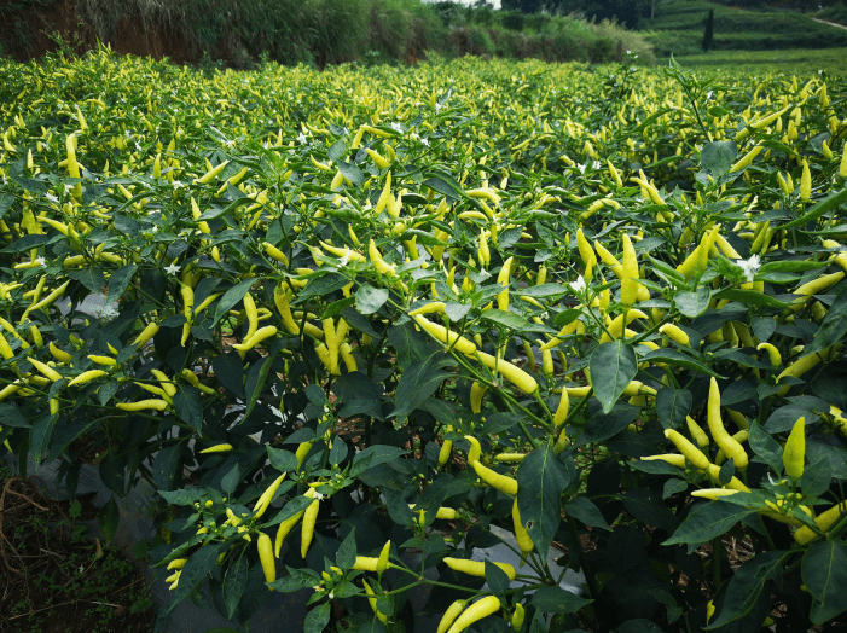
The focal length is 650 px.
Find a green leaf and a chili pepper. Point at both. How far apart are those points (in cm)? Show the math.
Green leaf: at (541, 494), depth: about 47.8 cm
Chili pepper: at (720, 430), depth: about 49.7 cm
Offset in the image plane: about 14.6 cm
Depth offset = 49.7 - 47.8 = 1.9 cm
Total distance = sqrt(offset in the image plane^2 + depth offset^2) = sqrt(14.6^2 + 1.9^2) = 14.7 cm
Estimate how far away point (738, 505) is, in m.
0.451
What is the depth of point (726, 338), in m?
0.622
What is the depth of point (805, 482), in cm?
43.0
